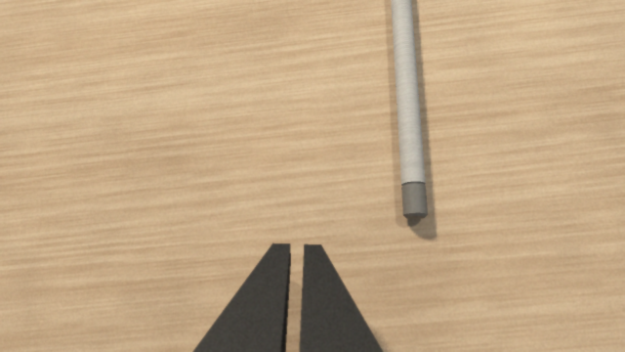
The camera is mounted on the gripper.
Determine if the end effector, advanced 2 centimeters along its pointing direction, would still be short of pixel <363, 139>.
Yes.
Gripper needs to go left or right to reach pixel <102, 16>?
left
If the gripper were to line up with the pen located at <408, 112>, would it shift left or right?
right
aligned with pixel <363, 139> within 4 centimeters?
Yes.
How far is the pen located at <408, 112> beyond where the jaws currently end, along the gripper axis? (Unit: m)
0.054
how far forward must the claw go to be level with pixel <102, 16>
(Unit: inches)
4.5
